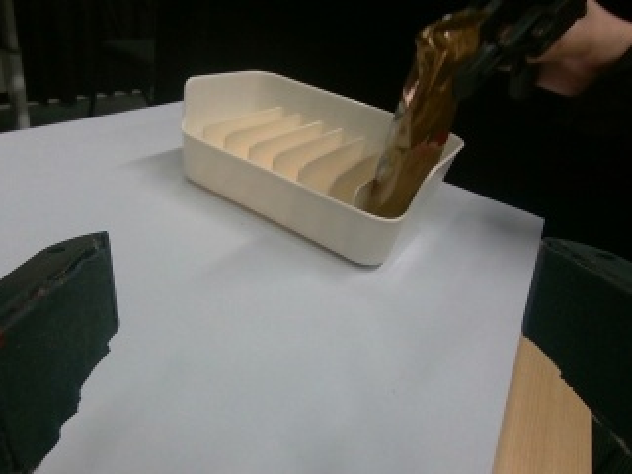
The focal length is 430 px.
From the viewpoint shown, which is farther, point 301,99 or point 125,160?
point 301,99

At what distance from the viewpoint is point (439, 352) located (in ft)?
0.931

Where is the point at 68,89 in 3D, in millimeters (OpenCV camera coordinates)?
(-1268, -755, 2073)

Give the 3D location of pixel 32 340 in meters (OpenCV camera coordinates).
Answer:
(-0.041, 0.015, 0.058)

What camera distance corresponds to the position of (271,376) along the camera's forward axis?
0.234 meters

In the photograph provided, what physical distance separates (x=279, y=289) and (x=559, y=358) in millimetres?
227

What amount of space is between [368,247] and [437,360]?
9.6cm

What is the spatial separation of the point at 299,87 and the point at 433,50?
0.181 metres

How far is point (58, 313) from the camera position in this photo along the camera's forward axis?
0.064 m

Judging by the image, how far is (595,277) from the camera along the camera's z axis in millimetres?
77

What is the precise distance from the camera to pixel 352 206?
31.9 cm

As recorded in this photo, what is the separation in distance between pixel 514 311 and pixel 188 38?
127.3 cm

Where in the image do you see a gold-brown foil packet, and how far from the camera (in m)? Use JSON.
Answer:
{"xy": [419, 119], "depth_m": 0.305}

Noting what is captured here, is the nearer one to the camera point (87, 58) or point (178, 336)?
point (178, 336)

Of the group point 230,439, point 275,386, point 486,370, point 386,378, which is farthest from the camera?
point 486,370

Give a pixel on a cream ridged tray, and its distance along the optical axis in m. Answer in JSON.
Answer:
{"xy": [277, 188], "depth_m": 0.343}

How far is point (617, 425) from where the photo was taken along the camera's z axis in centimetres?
7.3

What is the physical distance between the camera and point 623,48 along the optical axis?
37.9 cm

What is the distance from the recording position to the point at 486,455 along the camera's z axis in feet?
0.741
